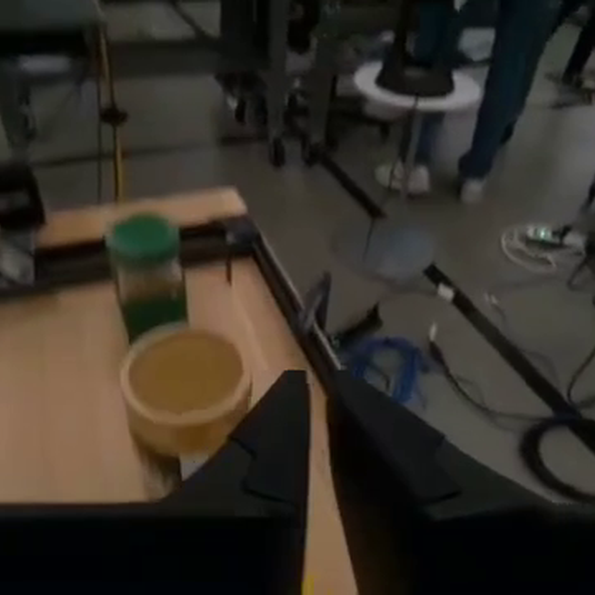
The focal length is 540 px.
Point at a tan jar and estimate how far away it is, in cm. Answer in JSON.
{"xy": [185, 384], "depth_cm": 25.2}
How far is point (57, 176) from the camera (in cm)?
247.9
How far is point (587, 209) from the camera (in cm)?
233.8
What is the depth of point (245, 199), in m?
2.35
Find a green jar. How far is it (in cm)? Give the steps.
Pixel: (151, 271)
Opposite edges: (117, 281), (180, 267)
Span in the image = √((180 − 117)² + (281 − 267)²) = 65 px
Actual span ≈ 3.9 cm
Depth = focal length × actual span ÷ span in the image = 540 × 3.9 ÷ 65 = 32.4 cm
